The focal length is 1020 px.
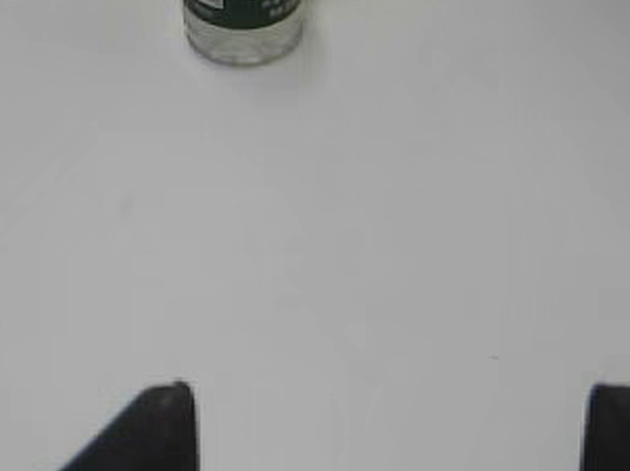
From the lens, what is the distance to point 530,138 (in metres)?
0.480

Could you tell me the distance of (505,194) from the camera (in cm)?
45.7

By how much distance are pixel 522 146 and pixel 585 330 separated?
0.338 ft

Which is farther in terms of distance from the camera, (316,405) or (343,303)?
(343,303)

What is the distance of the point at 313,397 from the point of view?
15.35 inches

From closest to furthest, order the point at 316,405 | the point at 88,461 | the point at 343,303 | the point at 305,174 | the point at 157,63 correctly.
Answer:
the point at 88,461 → the point at 316,405 → the point at 343,303 → the point at 305,174 → the point at 157,63

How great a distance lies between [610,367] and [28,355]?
0.736ft

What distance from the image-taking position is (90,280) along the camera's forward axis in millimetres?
420

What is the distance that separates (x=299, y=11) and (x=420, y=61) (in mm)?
66

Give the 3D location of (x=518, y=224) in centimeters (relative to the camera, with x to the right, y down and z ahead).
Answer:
(8.9, -0.5, 44.7)

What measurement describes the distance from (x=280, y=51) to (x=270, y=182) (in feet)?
0.271

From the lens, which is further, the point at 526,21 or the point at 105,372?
the point at 526,21

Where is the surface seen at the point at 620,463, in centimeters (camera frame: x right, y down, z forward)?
(3.0, 2.2, 10.1)

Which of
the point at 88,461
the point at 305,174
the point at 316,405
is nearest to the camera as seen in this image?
the point at 88,461

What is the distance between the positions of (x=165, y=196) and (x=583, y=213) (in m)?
0.184

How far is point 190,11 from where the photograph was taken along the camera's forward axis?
489 millimetres

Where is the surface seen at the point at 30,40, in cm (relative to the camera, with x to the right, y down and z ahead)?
(-14.0, -9.6, 51.0)

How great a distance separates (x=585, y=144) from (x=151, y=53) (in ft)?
0.707

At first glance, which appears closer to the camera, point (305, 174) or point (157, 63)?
point (305, 174)

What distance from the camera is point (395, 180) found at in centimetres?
46.0

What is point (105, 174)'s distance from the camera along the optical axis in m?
0.456

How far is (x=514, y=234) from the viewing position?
44.3 centimetres

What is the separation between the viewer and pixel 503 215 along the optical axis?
449 millimetres
